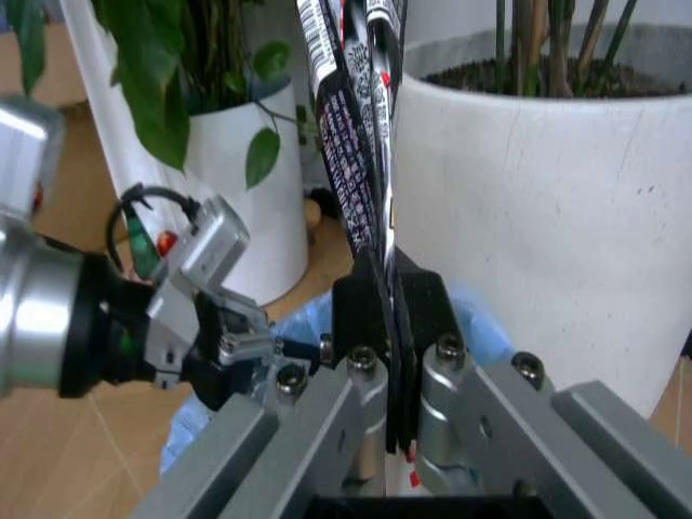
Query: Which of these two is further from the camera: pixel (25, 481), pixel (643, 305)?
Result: I'd go with pixel (25, 481).
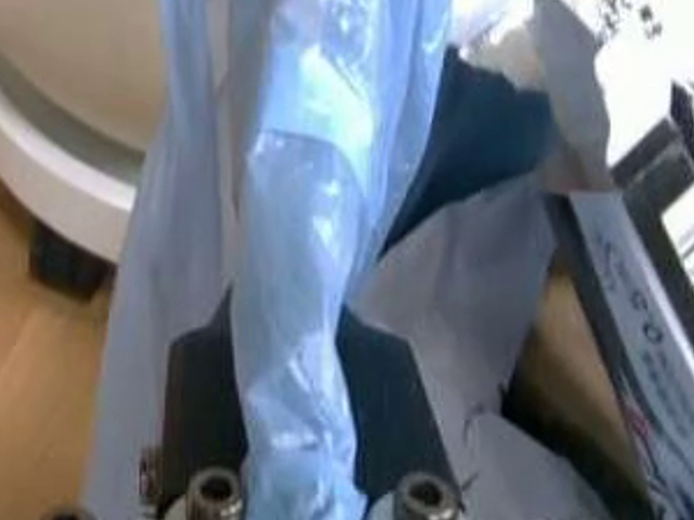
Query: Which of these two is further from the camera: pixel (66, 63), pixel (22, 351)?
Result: I'd go with pixel (22, 351).
